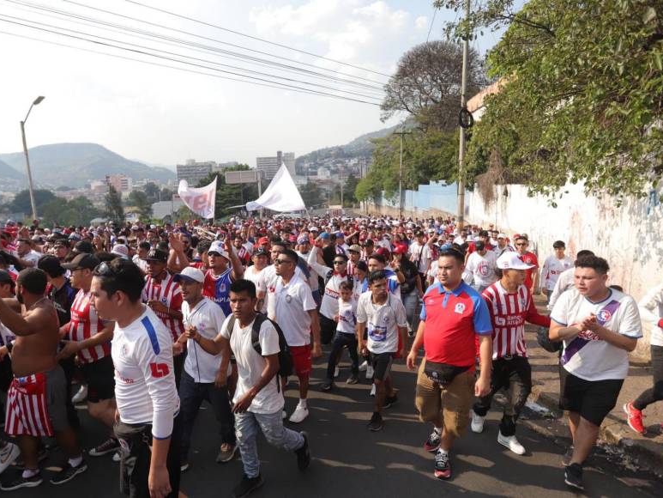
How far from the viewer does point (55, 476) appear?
11.7ft

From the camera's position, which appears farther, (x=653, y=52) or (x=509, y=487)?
(x=653, y=52)

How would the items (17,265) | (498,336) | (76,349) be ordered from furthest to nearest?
(17,265)
(498,336)
(76,349)

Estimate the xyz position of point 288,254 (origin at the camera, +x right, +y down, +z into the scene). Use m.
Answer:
(-0.51, 0.07, 4.79)

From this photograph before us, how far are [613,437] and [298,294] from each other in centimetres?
343

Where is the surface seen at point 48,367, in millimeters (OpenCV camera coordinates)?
(-2381, 991, 3327)

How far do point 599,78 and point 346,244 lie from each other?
6623 mm

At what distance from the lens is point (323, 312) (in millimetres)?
6206

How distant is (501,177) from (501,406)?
1421 cm

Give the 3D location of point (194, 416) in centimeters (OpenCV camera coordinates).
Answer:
(-126, 154, 372)

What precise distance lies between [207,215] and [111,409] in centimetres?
1111

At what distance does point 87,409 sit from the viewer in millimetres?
5065

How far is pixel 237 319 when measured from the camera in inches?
134

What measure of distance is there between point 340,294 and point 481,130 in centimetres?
540

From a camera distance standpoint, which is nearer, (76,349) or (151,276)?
(76,349)

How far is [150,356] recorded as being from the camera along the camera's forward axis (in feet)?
7.48

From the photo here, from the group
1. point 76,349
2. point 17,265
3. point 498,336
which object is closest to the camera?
point 76,349

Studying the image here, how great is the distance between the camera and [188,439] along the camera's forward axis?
12.1ft

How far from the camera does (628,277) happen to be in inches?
276

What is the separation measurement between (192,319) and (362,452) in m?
2.10

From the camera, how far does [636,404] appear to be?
14.4ft

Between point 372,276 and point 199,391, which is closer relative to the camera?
point 199,391

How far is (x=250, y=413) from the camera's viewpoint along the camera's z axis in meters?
3.33
